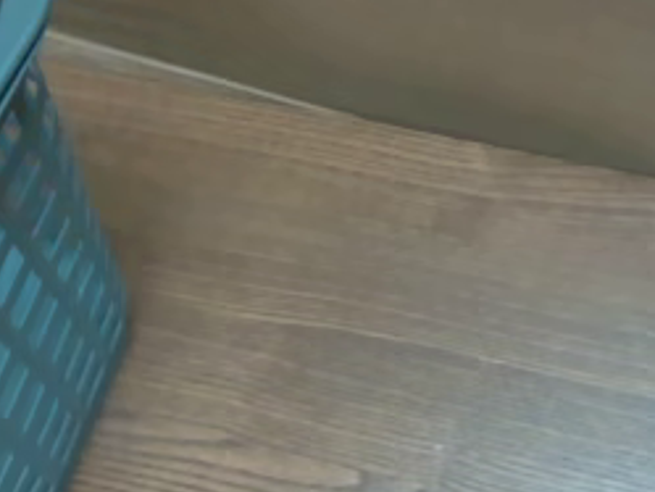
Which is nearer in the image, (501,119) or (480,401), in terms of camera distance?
(480,401)

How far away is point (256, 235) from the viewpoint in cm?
60.7

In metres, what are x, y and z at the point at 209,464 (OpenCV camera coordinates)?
(-0.072, 0.135, 0.525)

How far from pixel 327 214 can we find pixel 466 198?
99mm

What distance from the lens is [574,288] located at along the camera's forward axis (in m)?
0.56

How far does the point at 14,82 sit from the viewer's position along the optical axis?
319 mm

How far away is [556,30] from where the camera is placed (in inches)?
20.79

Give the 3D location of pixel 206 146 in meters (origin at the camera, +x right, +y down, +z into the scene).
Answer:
(-0.088, -0.073, 0.651)

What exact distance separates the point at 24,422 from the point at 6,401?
2.8cm

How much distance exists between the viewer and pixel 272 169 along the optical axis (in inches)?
24.94

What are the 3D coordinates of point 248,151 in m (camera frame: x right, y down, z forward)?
(-0.057, -0.069, 0.644)

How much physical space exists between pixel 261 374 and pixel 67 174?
0.20 meters

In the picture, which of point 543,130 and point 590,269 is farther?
point 543,130

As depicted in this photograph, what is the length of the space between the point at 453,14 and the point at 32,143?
288 mm

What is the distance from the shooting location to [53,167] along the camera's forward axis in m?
0.40

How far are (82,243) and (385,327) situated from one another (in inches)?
7.95

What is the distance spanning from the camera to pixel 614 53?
0.53 metres

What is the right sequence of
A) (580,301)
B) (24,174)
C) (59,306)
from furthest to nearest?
(580,301) > (59,306) > (24,174)

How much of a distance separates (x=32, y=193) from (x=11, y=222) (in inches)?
0.77

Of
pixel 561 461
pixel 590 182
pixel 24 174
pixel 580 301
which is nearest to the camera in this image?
pixel 24 174

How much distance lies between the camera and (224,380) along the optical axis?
55.2cm

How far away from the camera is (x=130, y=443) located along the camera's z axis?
537mm

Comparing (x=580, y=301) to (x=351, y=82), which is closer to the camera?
(x=580, y=301)
